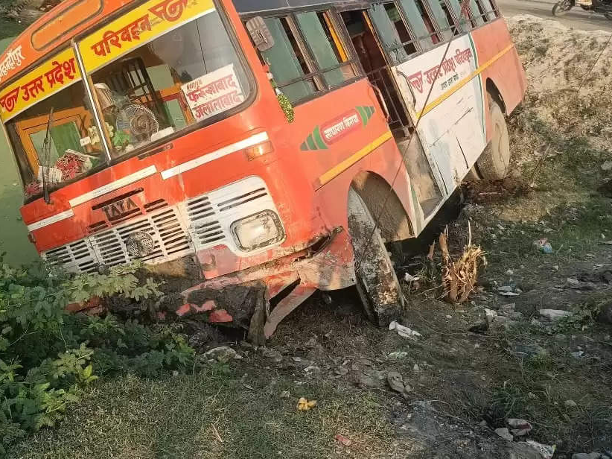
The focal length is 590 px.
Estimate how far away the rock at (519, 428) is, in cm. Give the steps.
Edges: (507, 426), (532, 426)
Real span ≈ 13.2 cm
Apparent span = 532 − 507 = 25 px
Distance = focal length × real span ÷ apparent span = 590 × 13.2 ÷ 25 = 311.5 cm
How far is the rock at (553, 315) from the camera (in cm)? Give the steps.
Edges: (539, 314), (571, 314)
Real span ≈ 24.6 cm
Apparent span = 571 − 539 = 32 px
Distance = focal length × real span ÷ apparent span = 590 × 24.6 ÷ 32 = 453.6 cm
